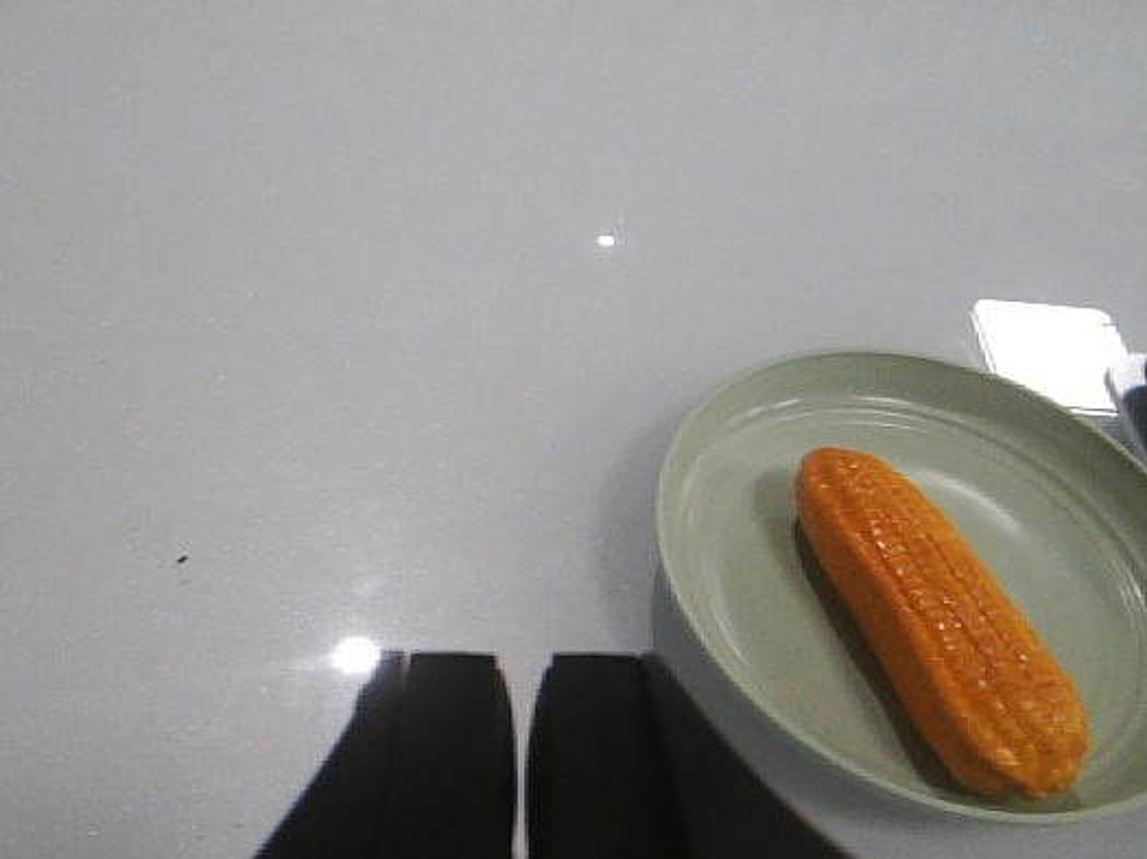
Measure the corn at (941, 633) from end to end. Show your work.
True size ≈ 13.4 cm
Edges: (808, 453), (1056, 789)
Size in the image = sqrt((1056 - 808)^2 + (789 - 453)^2) = 418 px
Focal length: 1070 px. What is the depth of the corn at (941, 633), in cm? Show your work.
Depth = focal length * true size / size in the image = 1070 * 13.4 / 418 = 34.3 cm
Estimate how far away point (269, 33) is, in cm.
61.5
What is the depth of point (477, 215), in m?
0.520
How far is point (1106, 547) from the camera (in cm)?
40.1
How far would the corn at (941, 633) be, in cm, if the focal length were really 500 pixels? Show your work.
Depth = focal length * true size / size in the image = 500 * 13.4 / 418 = 16.0 cm
